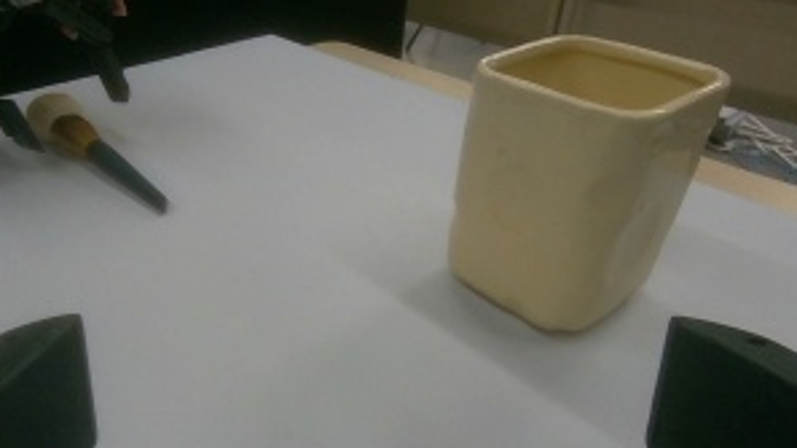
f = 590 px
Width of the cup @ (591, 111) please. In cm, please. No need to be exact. Somewhere near 10 centimeters.
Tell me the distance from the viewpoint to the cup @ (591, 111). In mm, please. Around 208 millimeters.
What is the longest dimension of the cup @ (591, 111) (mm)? Somewhere around 134 millimeters.
